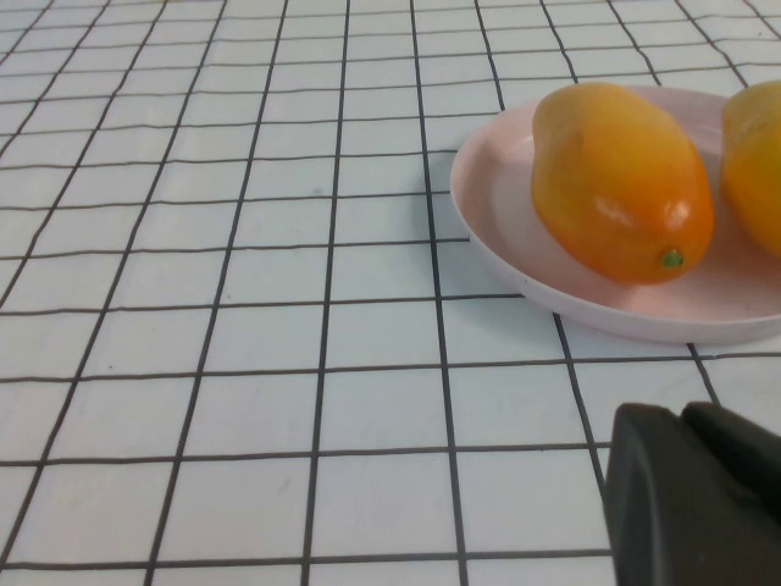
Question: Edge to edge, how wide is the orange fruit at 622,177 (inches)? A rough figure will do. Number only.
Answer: 3

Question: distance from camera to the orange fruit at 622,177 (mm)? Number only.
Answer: 284

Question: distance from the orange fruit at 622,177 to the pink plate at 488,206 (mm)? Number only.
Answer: 88

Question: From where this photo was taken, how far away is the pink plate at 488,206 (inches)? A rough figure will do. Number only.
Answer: 14

